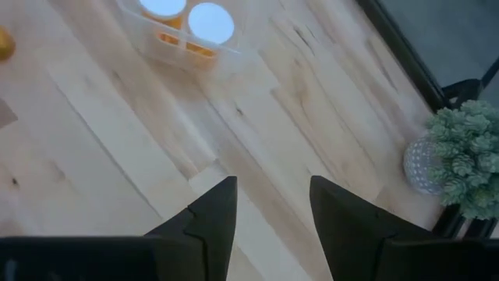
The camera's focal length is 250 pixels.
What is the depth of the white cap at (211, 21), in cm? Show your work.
Physical span: about 4.4 cm
Opposite edges: (189, 14), (233, 29)
Apparent span = sqrt((233 - 189)^2 + (29 - 14)^2) = 46 px
Depth = focal length * physical span / apparent span = 250 * 4.4 / 46 = 23.9 cm
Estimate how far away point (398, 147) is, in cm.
40.1
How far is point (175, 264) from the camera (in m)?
0.043
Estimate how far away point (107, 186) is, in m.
0.255
